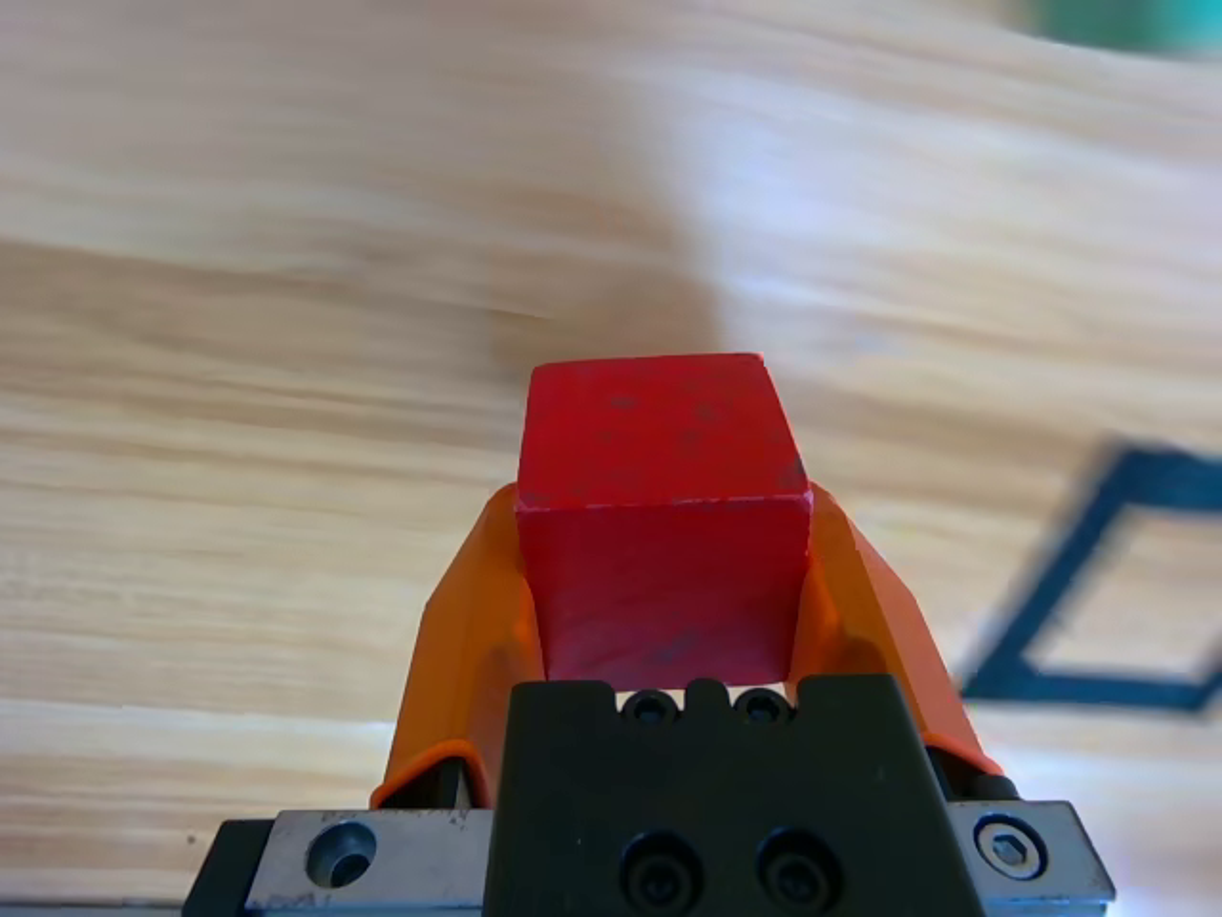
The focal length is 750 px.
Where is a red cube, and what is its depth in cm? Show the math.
Pixel: (663, 488)
Endpoints: (520, 528), (810, 515)
Apparent size = √((810 − 520)² + (528 − 515)²) = 290 px
Actual size ≈ 4.2 cm
Depth = focal length × actual size ÷ apparent size = 750 × 4.2 ÷ 290 = 10.9 cm
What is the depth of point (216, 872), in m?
0.075
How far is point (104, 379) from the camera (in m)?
0.161
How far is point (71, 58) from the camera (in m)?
0.127
